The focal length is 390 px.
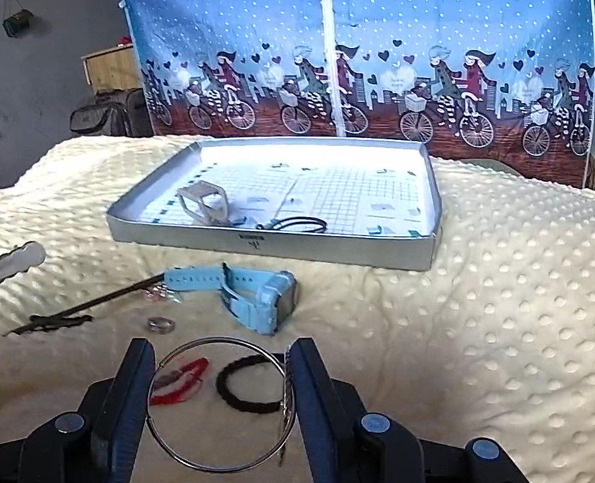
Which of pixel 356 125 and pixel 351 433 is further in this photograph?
pixel 356 125

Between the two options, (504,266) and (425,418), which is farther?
(504,266)

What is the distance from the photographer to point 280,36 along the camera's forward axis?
1014 mm

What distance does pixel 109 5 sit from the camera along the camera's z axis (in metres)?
2.296

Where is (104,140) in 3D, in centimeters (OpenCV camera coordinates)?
(-41.6, -22.9, 76.2)

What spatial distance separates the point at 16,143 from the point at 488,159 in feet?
7.911

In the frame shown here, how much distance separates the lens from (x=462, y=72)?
0.882m

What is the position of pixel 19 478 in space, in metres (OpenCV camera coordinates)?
(-0.047, 0.043, 0.046)

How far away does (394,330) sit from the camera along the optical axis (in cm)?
28.1

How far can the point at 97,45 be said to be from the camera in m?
2.290

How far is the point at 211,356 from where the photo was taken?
25.4 cm

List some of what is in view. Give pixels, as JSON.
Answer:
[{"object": "thin silver wire bangle", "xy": [220, 406]}]

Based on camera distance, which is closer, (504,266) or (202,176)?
(504,266)

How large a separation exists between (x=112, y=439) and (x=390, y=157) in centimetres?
51.3

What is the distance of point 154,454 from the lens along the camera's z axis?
0.576 feet

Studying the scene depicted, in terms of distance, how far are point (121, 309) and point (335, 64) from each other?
36.10 inches

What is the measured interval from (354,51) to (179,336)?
0.933 m

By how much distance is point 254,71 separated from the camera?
1107 mm
